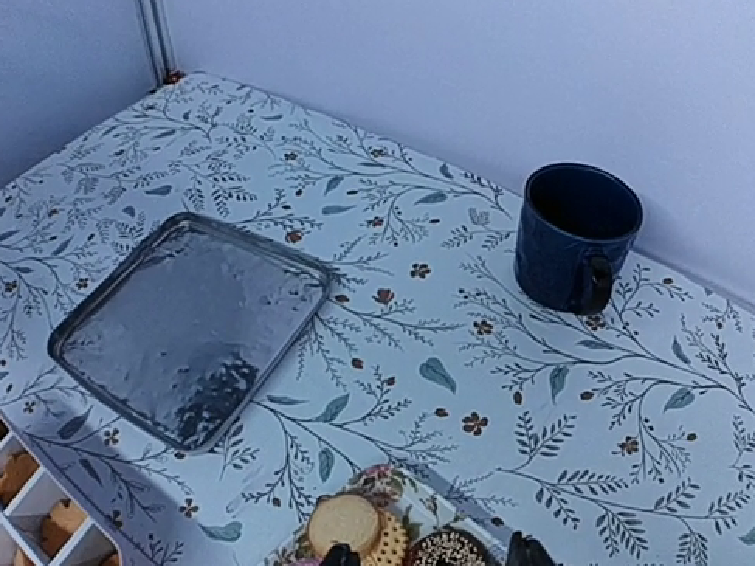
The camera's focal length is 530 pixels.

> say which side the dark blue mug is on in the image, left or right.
Right
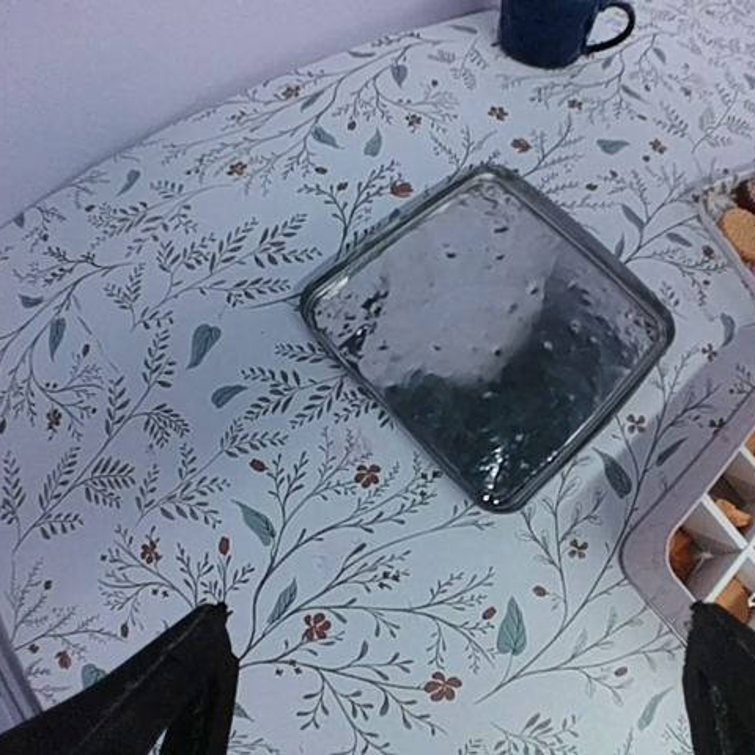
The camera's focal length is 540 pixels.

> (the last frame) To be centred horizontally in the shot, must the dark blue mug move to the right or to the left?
Left
